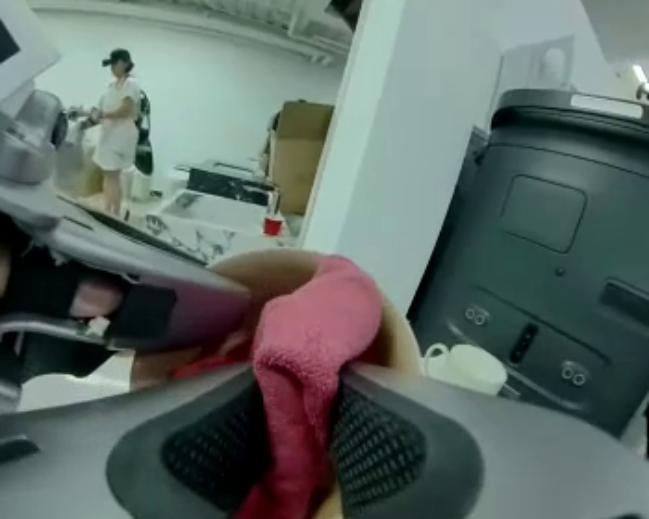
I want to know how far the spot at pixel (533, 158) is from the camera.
50.5 cm.
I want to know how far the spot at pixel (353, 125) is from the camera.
58.0 cm.
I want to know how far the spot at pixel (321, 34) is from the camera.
300.3 cm.
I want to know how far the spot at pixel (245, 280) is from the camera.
14.9 cm.
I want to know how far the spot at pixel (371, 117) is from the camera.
49.9 cm.
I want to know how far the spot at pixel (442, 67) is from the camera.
48.3 cm.
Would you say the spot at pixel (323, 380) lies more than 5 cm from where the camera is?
Yep.
